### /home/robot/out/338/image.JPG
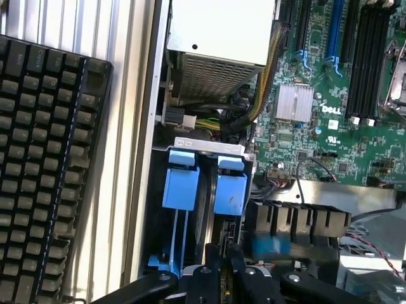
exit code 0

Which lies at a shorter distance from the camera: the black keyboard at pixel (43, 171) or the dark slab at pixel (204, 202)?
dark slab
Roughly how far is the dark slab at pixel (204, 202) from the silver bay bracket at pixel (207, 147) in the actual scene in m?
0.048
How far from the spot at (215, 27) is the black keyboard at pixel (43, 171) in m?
0.244
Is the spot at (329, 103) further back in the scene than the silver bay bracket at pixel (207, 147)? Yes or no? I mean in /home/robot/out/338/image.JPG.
yes
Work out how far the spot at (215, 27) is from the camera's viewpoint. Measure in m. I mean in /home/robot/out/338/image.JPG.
0.151
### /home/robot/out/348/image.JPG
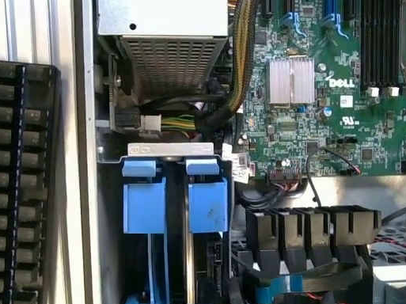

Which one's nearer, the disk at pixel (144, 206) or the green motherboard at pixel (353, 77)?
disk
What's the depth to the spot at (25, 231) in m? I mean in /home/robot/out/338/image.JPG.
0.280
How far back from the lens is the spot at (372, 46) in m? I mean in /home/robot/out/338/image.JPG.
0.319
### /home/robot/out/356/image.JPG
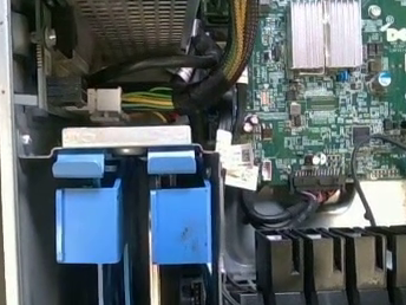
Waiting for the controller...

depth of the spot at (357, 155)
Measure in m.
0.309
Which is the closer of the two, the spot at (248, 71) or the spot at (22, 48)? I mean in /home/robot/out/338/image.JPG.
spot at (248, 71)
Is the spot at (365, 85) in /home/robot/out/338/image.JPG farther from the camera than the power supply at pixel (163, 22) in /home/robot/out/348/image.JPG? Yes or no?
yes
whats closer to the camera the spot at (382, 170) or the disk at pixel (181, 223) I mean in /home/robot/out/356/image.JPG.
disk at pixel (181, 223)
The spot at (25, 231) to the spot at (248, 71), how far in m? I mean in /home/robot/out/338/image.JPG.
0.295
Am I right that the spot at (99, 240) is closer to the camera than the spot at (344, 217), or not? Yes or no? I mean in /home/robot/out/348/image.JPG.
yes
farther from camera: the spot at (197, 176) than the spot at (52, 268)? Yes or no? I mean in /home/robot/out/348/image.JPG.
no
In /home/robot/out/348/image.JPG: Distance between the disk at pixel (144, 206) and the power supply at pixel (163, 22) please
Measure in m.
0.092
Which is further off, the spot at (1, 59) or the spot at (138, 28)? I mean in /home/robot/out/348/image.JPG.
spot at (1, 59)
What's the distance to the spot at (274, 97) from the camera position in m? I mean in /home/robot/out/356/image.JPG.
0.306
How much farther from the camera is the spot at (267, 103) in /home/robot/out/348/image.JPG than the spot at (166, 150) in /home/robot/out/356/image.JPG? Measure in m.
0.146
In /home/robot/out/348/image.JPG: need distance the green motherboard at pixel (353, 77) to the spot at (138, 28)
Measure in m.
0.250
